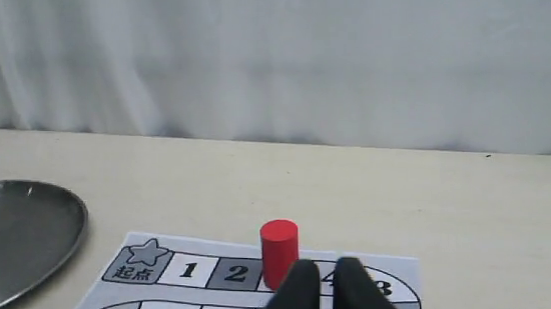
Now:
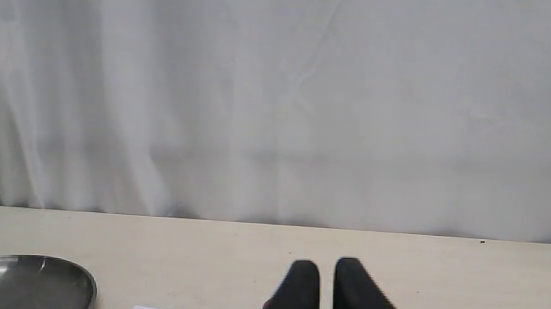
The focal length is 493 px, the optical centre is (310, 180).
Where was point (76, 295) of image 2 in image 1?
[67, 221]
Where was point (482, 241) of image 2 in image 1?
[488, 155]
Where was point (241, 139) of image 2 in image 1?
[232, 51]
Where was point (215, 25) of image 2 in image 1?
out of view
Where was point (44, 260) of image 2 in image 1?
[31, 186]
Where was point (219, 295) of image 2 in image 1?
[216, 218]
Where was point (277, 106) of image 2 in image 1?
[268, 13]
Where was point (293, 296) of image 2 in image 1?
on the gripper
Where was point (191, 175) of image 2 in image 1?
[181, 92]
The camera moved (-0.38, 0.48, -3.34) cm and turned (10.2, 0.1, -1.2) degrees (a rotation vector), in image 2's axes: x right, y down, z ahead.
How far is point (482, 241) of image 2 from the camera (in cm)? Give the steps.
Match in image 1: (488, 155)
Lens distortion: small
Without the rotation = (488, 155) rotated by (-10.2, -0.1, 1.2) degrees = (488, 247)
Disparity in x = 488 - 482 = 6 px, too small to triangulate
Depth by eye ≈ 71.6 cm
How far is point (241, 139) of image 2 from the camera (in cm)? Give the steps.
Match in image 1: (232, 51)
Lens distortion: small
Without the rotation = (232, 51) rotated by (-10.2, -0.1, 1.2) degrees = (235, 140)
Disparity in x = 235 - 241 = -6 px, too small to triangulate
Depth by eye ≈ 72.9 cm
